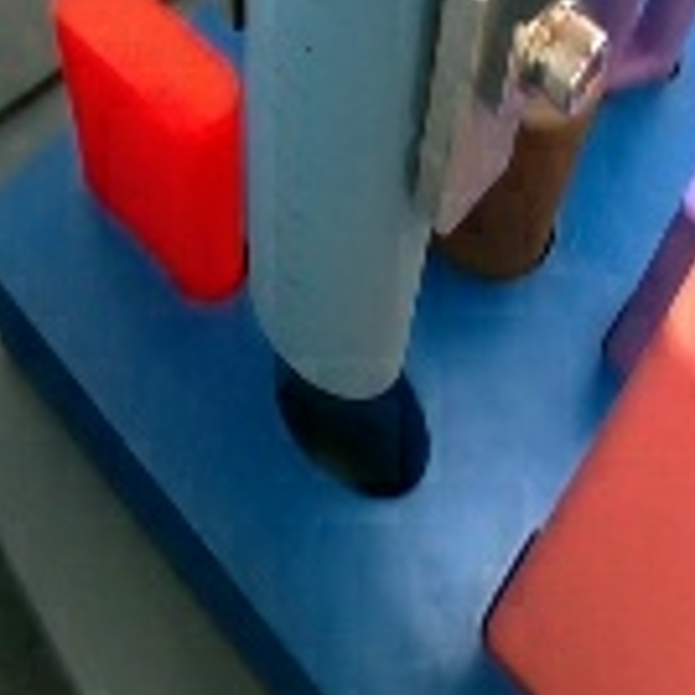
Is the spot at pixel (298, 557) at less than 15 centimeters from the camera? No.
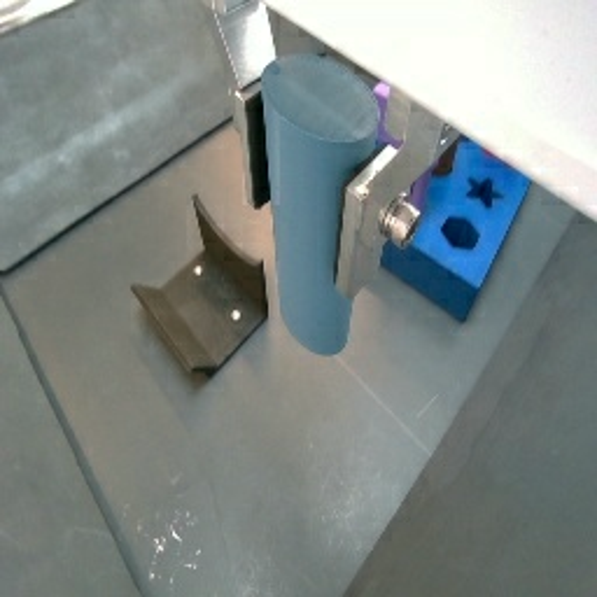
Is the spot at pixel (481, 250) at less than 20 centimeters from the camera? No.
